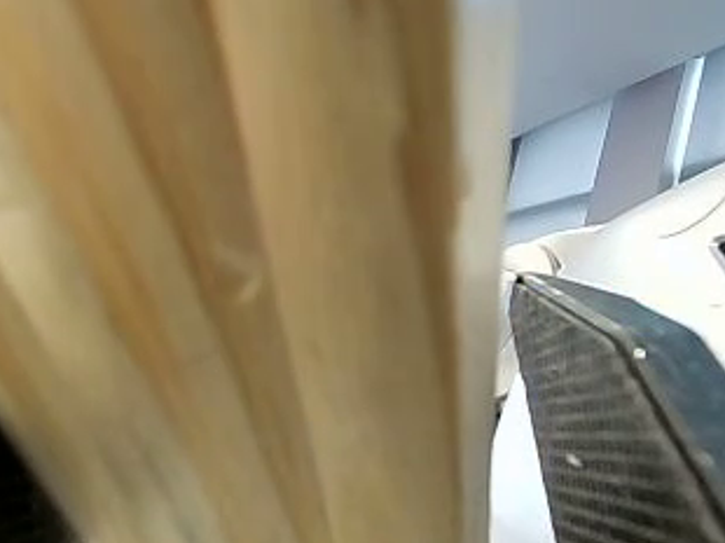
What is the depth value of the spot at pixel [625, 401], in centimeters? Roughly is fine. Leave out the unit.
7
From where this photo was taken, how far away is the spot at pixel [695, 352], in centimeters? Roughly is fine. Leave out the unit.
7
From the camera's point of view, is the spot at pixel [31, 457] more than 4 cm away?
Yep
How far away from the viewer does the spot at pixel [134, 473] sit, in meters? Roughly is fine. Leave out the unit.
0.06
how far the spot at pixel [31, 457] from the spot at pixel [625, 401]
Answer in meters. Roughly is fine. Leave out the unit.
0.05
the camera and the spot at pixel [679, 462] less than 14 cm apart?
Yep
